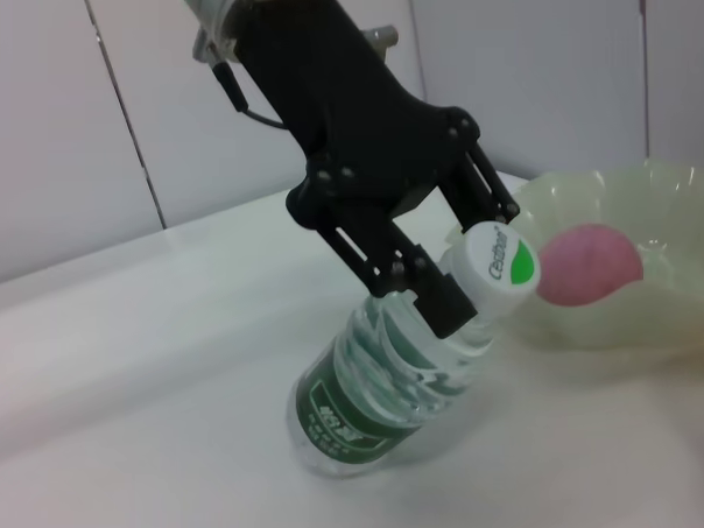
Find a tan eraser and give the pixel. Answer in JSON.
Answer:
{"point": null}
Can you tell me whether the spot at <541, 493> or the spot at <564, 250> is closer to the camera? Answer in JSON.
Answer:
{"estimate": "spot at <541, 493>"}
